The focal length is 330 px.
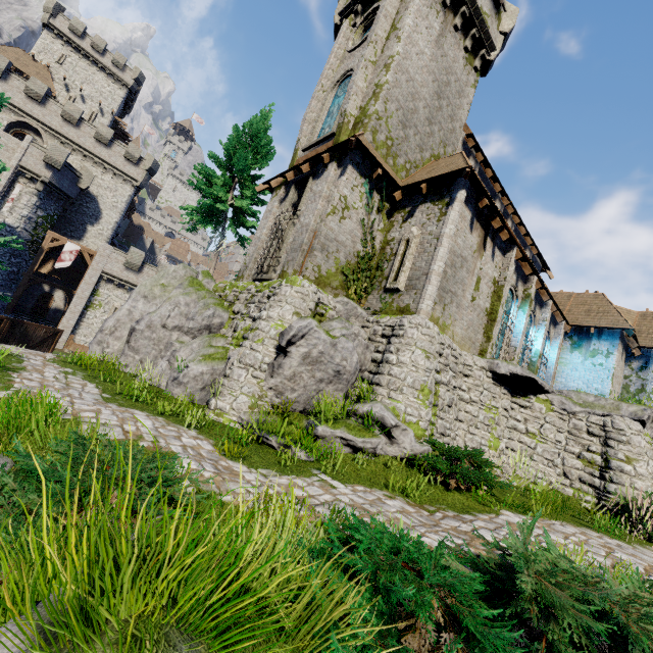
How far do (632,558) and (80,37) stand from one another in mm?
68102

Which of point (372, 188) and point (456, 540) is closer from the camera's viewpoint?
point (456, 540)

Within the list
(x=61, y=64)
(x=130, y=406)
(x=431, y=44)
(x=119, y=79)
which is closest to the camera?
(x=130, y=406)

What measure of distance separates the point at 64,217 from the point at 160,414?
128 ft

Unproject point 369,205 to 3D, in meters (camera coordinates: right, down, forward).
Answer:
(1.78, -4.95, 13.37)

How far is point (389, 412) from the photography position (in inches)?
320

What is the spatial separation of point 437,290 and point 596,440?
7.81m

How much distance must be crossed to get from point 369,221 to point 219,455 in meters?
10.8

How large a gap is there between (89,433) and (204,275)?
46.8 feet

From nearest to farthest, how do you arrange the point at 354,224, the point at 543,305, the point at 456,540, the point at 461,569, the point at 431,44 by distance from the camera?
1. the point at 461,569
2. the point at 456,540
3. the point at 354,224
4. the point at 431,44
5. the point at 543,305

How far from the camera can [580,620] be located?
2.40 metres

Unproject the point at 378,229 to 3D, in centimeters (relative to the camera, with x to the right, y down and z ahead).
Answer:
(220, -416, 1395)

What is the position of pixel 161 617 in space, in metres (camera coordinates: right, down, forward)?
(-0.88, 1.55, 1.74)

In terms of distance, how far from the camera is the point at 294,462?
719 cm

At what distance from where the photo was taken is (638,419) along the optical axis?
37.2 feet

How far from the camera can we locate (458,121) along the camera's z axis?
17.2m

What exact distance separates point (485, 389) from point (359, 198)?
8976 millimetres

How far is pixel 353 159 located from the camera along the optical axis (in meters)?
12.7

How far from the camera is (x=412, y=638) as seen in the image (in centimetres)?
260

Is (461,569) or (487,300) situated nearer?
(461,569)

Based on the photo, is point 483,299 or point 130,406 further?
point 483,299

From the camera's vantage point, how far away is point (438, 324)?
12.1 m

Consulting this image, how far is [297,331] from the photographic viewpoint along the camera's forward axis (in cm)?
915
